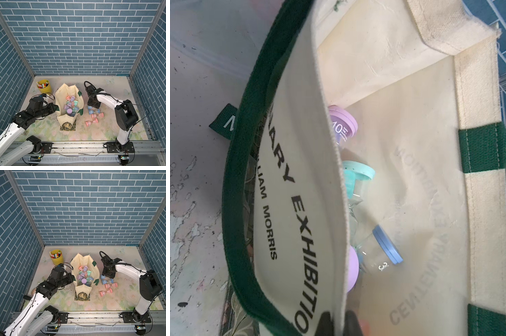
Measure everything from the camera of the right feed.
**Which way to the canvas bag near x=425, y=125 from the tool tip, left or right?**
right

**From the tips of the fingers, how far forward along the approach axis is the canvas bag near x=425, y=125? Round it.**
0.17 m

